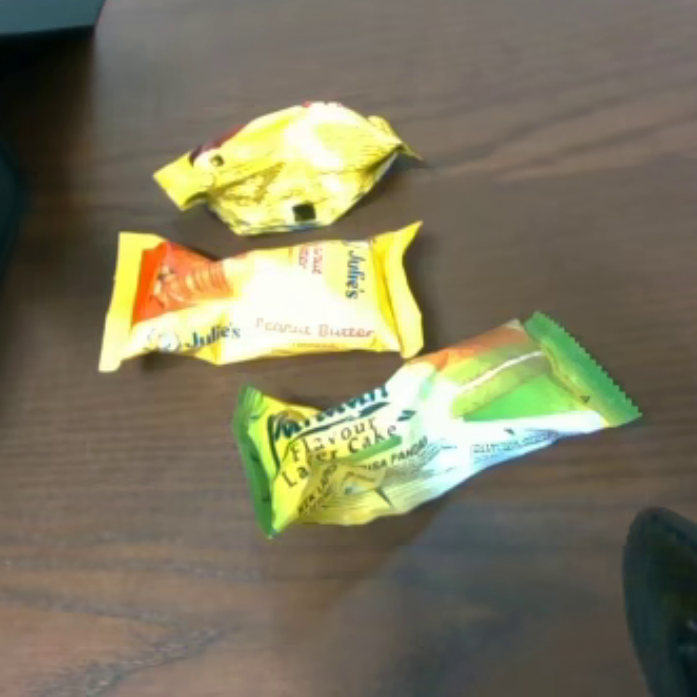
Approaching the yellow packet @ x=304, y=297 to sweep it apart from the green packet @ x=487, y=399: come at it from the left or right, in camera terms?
right

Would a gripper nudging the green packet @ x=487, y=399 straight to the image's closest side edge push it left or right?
right

